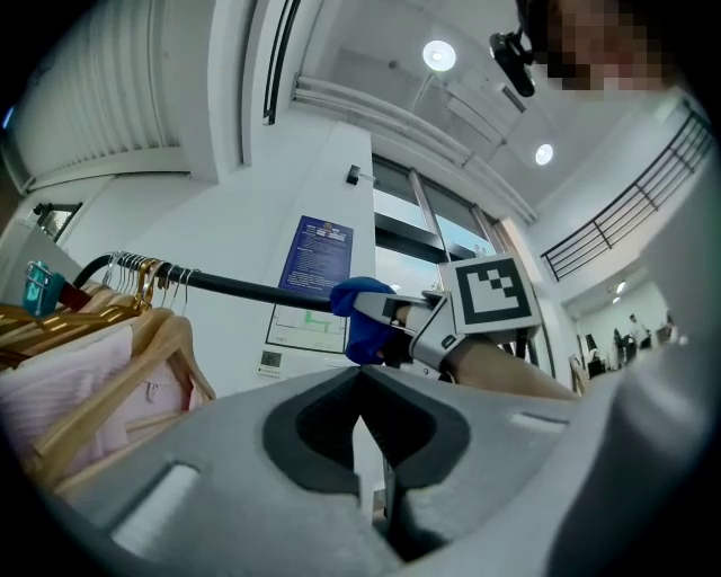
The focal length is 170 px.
The pole at (243, 287) vs the surface at (411, 289): is the first one nearer the camera? Answer yes or no. Don't guess: give 'none' if it isn't shown.
=> Yes
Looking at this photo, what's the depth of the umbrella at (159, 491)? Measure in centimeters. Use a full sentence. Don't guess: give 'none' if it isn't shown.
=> none
Could you tell me how far apart the surface at (357, 189) and the surface at (414, 185) really are? Measure in centimeters. Use a full sentence.
=> The surface at (414, 185) lies at a distance from the surface at (357, 189) of about 174.4 cm.
Identify whichever of the cloth at (359, 320) and the surface at (411, 189) lies farther from the camera. Use a full sentence. Don't guess: give 'none' if it isn't shown.
=> Between the cloth at (359, 320) and the surface at (411, 189), the object deeper in the scene is the surface at (411, 189).
Which of the surface at (347, 216) or the surface at (386, 234) is the shorter distance from the camera? Use a full sentence.
=> Of the surface at (347, 216) and the surface at (386, 234), the camera is closer to the surface at (347, 216).
